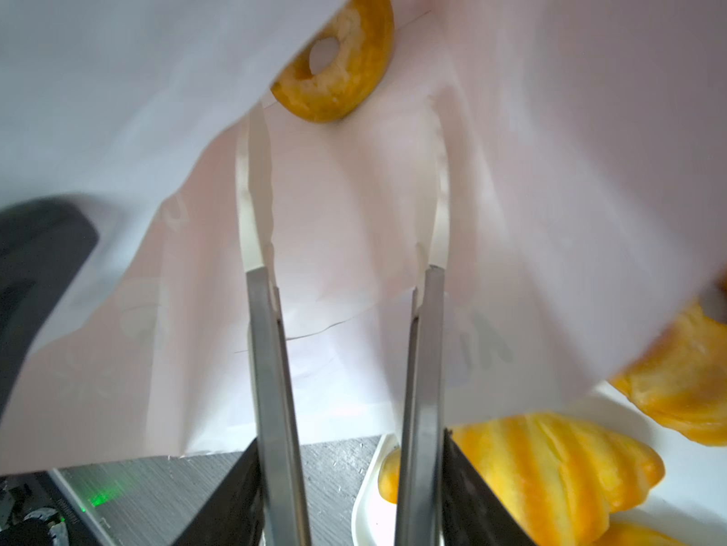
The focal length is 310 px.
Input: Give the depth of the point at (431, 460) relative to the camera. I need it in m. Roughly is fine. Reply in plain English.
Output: From the lens, the point at (431, 460) is about 0.08 m away.
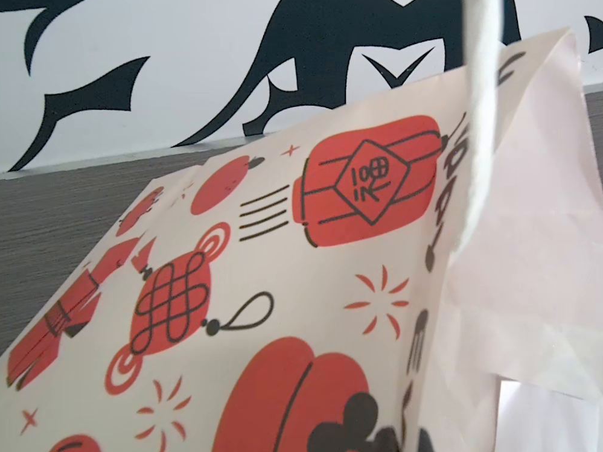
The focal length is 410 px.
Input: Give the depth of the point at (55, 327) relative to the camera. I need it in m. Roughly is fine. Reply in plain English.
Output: From the lens, the point at (55, 327) is about 0.25 m away.
